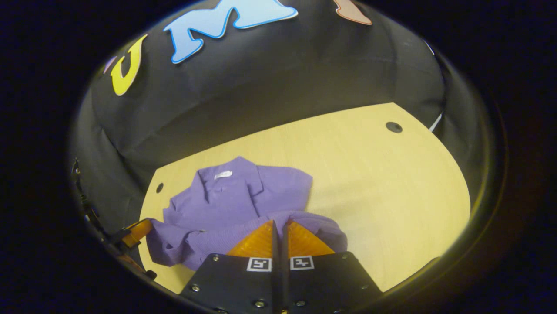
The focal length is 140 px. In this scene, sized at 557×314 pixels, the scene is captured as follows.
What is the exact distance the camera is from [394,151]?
21.3cm

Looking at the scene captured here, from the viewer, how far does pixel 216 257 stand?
2.61 inches

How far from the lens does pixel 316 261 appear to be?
6.4 centimetres

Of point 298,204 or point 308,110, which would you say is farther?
point 308,110

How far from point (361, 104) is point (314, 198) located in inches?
14.51

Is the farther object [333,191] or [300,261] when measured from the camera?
[333,191]

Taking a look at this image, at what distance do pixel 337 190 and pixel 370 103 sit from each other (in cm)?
36.5

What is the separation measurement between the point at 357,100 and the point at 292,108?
20.5cm

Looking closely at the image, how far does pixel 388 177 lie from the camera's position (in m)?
0.185

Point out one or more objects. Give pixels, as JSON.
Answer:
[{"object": "collar", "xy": [226, 179]}]

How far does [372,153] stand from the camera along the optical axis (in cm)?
22.8

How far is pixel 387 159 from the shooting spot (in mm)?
207

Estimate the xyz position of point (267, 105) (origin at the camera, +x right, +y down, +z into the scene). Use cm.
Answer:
(-1.8, -20.1, 35.8)

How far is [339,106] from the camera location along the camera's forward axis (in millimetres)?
356

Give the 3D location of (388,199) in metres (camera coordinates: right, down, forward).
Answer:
(0.170, 0.050, 0.160)

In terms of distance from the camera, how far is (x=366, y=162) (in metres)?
0.221

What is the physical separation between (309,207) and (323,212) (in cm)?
2.4

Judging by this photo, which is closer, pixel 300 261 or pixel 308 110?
pixel 300 261
